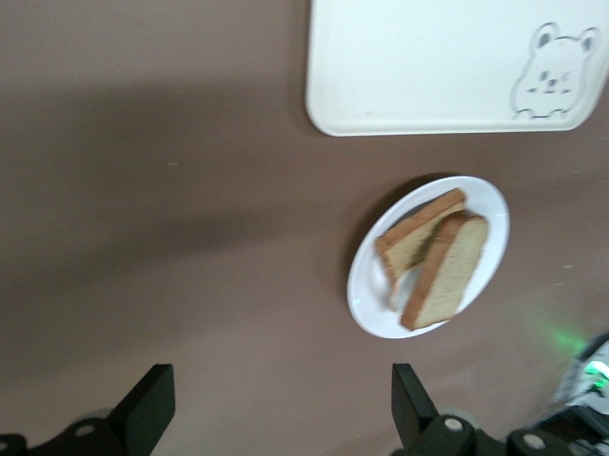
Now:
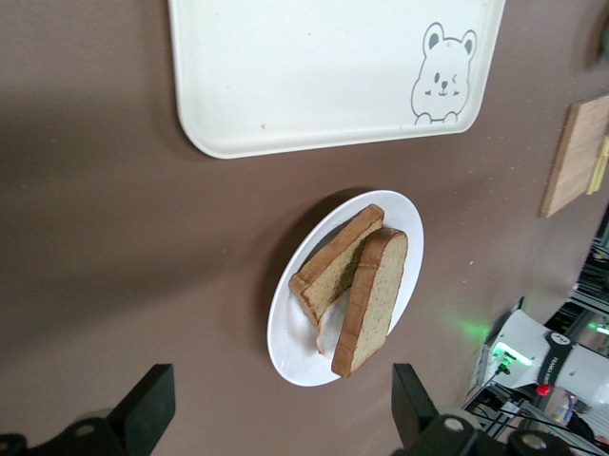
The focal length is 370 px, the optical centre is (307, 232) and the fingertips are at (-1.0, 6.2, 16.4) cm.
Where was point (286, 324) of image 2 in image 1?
[366, 278]
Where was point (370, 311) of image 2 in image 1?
[440, 279]
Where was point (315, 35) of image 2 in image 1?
[424, 39]
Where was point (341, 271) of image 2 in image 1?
[420, 241]
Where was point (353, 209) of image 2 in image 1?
[439, 190]
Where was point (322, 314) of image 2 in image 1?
[398, 276]
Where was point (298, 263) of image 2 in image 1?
[382, 228]
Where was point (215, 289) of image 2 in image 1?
[313, 239]
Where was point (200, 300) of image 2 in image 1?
[300, 245]
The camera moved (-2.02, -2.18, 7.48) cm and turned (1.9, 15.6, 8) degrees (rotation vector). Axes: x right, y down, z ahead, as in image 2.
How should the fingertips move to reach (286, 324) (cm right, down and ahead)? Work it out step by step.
Match in image 1: (366, 278)
Lens distortion: small
Corrected for the turn = (366, 278) rotated by (-1.9, -15.6, -8) degrees = (272, 289)
Shift in y = 289 - 324 = -35 px
Pixels from centre = 289 - 232 = 57 px
Depth = (focal length * move down - pixels from centre * move ahead) / shift = (370 * (-2.18) - 57 * 7.48) / (-35) = (-806.6 - 426.36) / (-35) = -1232.96 / (-35) = 35.2 cm
Right of the camera = (x - centre x) * depth / focal length = (286 - 307) * 35.2 / 370 = -2.0 cm
Down from the camera = (y - centre y) * depth / focal length = (324 - 232) * 35.2 / 370 = 8.8 cm
From the fingertips = (right, down, depth) - fingertips = (-2.0, 8.8, 35.2) - (-1.0, 6.2, 16.4) = (-1.0, 2.6, 18.8) cm
Between the fingers? no
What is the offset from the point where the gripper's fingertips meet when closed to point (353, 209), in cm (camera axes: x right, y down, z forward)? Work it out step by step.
Match in image 1: (439, 190)
Lens distortion: small
Corrected for the turn = (439, 190) rotated by (-1.9, -15.6, -8) degrees = (327, 194)
Shift in x = 327 - 353 = -26 px
Pixels from centre = 327 - 307 = 20 px
Depth = (focal length * move right - pixels from centre * move ahead) / shift = (370 * (-2.02) - 20 * 7.48) / (-26) = (-747.4 - 149.6) / (-26) = -897 / (-26) = 34.5 cm
Right of the camera = (x - centre x) * depth / focal length = (353 - 307) * 34.5 / 370 = 4.3 cm
Down from the camera = (y - centre y) * depth / focal length = (209 - 232) * 34.5 / 370 = -2.1 cm
From the fingertips = (right, down, depth) - fingertips = (4.3, -2.1, 34.5) - (-1.0, 6.2, 16.4) = (5.3, -8.3, 18.1) cm
Between the fingers? no
